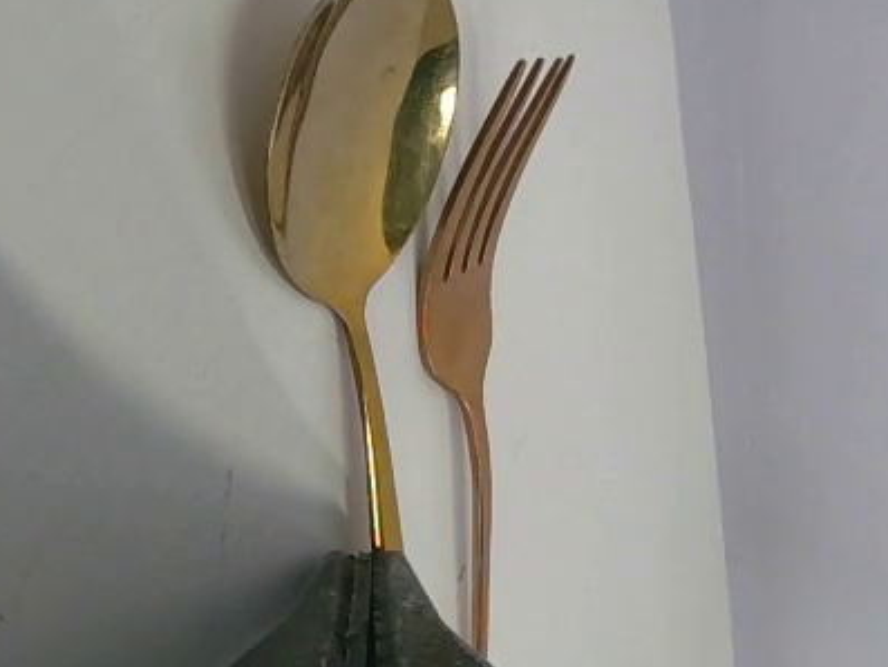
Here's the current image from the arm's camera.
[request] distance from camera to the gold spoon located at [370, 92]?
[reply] 10.8 cm
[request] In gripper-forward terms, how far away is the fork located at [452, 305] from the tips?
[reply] 4.2 cm
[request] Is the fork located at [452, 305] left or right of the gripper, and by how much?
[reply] right by 1.5 cm
